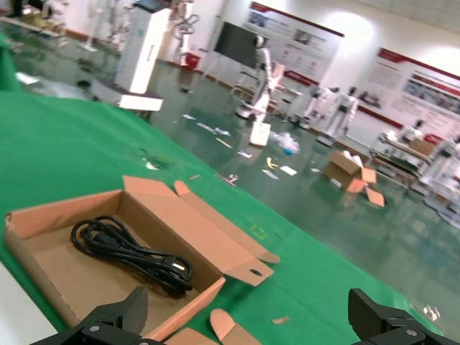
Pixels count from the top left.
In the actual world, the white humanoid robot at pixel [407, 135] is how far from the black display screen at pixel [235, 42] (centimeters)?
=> 417.6 cm
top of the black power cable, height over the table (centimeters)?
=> 4.2 cm
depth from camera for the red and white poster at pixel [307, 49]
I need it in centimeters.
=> 606.5 cm
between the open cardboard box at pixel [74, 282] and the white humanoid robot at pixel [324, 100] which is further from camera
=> the white humanoid robot
